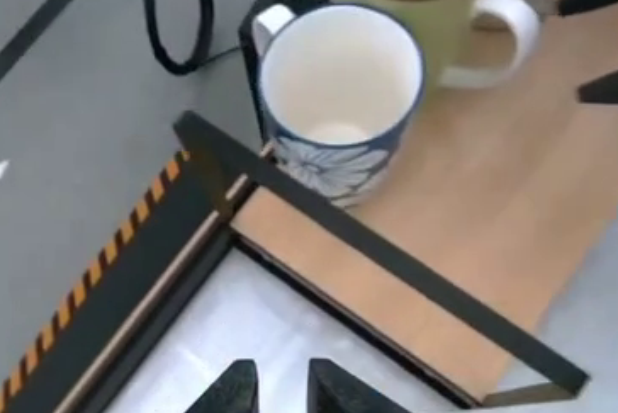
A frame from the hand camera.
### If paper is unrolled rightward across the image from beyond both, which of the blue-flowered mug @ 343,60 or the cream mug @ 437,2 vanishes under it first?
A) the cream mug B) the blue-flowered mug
B

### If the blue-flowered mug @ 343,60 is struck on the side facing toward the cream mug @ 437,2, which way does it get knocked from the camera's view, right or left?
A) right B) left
B

